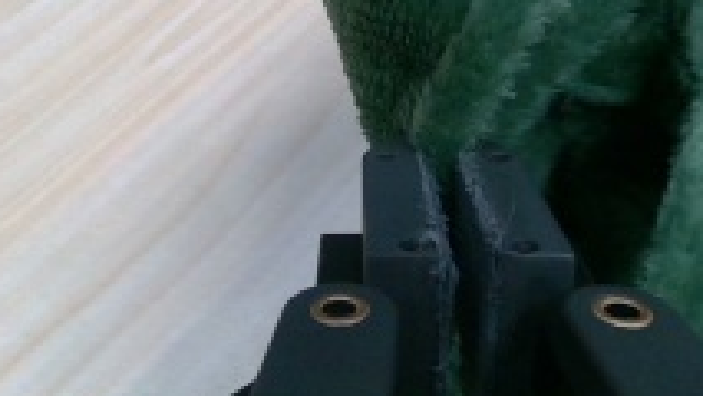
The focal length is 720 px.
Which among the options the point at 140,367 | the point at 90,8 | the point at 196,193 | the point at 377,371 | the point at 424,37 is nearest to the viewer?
the point at 377,371

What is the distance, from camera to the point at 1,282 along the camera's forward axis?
214mm

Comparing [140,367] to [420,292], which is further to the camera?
[140,367]

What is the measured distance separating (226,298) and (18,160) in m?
0.089

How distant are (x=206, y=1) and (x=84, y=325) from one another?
0.139 metres

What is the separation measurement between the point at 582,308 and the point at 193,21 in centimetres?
23.9

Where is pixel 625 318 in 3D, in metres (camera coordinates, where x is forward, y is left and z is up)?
(0.070, -0.027, -0.012)

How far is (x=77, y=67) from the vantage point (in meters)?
0.263

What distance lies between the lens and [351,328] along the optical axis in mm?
67

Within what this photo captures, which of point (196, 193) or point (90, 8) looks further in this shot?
point (90, 8)

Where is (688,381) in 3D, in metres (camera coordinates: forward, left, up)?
(0.061, -0.029, -0.015)

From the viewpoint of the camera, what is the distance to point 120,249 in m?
0.220

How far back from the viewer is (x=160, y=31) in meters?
0.274

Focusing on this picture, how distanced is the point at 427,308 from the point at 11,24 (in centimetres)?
25.7

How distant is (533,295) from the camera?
0.240 feet

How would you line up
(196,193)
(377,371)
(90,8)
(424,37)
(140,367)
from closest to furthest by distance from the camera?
(377,371)
(424,37)
(140,367)
(196,193)
(90,8)

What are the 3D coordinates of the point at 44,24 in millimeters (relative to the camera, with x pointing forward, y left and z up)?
(277, 119, 67)

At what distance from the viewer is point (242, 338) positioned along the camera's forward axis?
20.4cm

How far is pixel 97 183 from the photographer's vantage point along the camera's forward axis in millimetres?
234

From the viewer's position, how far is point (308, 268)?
0.215 meters

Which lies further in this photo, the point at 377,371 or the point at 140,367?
the point at 140,367
